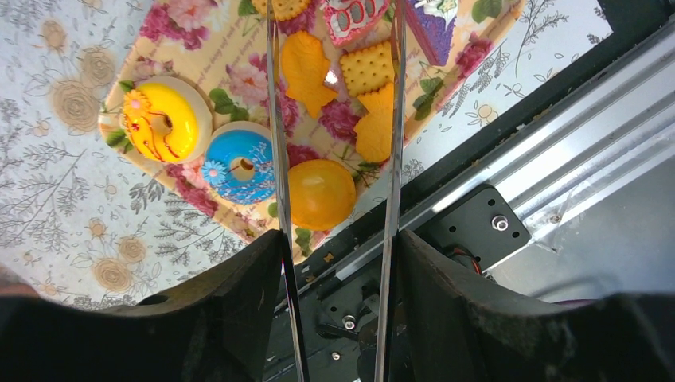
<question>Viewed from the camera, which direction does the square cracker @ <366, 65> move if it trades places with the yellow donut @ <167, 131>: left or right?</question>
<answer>left</answer>
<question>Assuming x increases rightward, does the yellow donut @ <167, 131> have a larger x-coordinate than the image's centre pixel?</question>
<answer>no</answer>
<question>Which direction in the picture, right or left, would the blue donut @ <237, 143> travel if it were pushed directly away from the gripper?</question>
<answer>left</answer>
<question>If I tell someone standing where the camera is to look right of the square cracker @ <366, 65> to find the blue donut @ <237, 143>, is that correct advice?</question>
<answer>no</answer>
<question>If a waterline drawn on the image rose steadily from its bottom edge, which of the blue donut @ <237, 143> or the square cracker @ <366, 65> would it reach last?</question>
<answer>the square cracker</answer>
